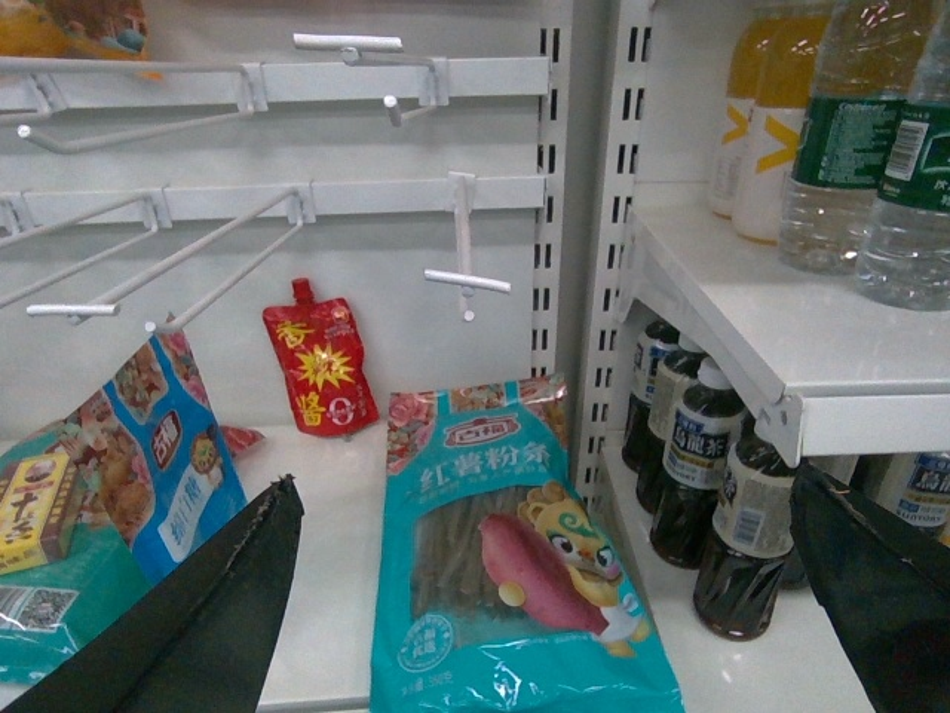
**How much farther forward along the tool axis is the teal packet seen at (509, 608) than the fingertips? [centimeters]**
about 20 cm

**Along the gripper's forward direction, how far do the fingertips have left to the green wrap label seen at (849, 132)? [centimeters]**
about 32 cm

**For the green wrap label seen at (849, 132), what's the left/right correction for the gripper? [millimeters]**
right 223 mm

